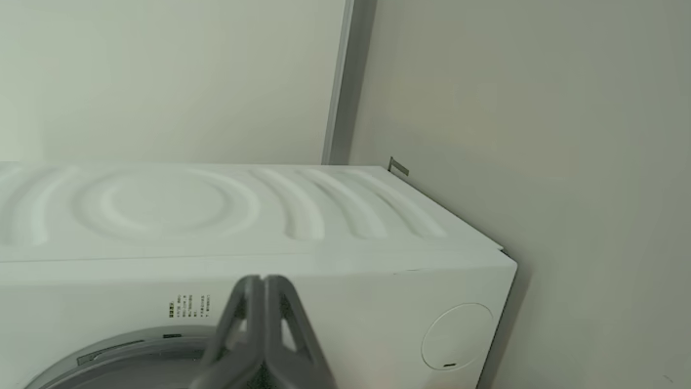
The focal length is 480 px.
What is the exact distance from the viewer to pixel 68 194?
2.046 feet

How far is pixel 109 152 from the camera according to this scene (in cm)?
91.2

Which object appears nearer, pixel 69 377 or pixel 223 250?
pixel 69 377

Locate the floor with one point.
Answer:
(647, 141)

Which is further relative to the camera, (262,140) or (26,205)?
(262,140)

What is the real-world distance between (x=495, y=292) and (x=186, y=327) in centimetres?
35.5

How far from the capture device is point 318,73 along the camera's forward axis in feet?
3.372

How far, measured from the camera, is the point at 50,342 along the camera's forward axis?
17.59 inches

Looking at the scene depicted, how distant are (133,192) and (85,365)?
0.972ft

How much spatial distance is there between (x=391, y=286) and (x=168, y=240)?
265mm

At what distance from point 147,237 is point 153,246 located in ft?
0.093

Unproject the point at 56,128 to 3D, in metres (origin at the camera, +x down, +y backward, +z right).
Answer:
(-0.134, -0.857, -0.546)

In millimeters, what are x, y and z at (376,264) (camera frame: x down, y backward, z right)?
(76, -533, 32)

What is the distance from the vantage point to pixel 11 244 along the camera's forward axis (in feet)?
1.550

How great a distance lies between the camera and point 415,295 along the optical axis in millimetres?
554

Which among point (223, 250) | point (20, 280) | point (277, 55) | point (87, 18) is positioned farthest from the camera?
point (277, 55)

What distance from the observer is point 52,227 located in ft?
1.710

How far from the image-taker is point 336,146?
1.092 m
